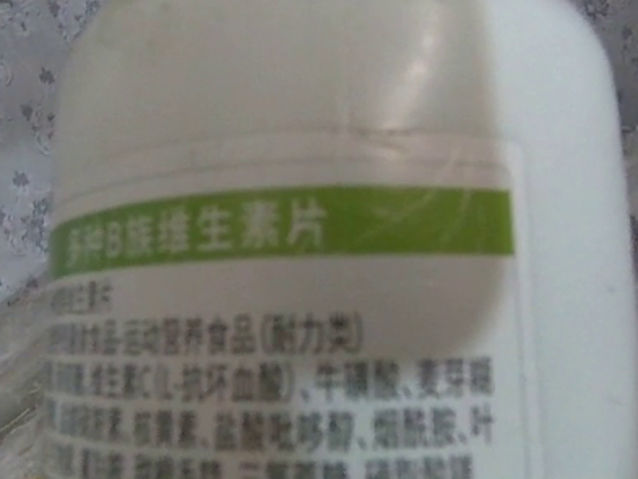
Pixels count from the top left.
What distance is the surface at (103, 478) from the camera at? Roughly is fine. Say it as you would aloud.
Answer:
Two inches.
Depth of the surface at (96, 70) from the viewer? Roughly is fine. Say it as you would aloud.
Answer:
Two inches.
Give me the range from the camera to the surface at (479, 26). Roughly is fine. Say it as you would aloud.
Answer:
Two inches.
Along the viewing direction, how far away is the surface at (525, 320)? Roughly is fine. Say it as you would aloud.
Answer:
Two inches.
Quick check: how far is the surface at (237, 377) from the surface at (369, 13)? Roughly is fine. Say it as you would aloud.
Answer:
One inch.
